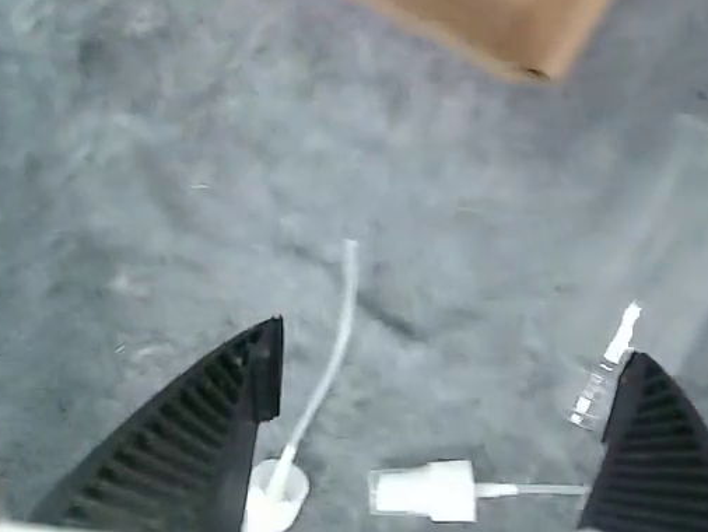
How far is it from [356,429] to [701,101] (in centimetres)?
17.7

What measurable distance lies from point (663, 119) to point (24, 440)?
0.280 meters

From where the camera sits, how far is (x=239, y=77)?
218 mm

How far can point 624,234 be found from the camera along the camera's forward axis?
0.233 metres

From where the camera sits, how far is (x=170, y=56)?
217 millimetres

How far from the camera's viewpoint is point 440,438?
0.857 feet

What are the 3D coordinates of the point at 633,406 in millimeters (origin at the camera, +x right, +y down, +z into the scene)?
(47, 23, 107)

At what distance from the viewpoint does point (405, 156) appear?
226mm

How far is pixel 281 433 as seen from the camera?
0.861 ft

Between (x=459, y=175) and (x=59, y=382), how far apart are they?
18.0 cm

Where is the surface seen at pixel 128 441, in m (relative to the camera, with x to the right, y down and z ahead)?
(-0.034, 0.026, 0.096)

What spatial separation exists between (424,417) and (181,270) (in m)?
0.113

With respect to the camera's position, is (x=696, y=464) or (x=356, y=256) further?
(x=356, y=256)

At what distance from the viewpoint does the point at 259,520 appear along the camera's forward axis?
0.832ft

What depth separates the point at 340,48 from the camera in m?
0.215

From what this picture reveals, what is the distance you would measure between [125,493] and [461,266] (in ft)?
0.557

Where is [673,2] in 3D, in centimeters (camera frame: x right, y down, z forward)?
(10.7, -8.8, 20.8)

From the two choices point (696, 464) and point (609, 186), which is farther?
point (609, 186)

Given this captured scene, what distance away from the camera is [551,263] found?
0.237m

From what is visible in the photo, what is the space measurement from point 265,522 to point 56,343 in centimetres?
10.9

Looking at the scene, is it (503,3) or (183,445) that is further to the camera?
(503,3)
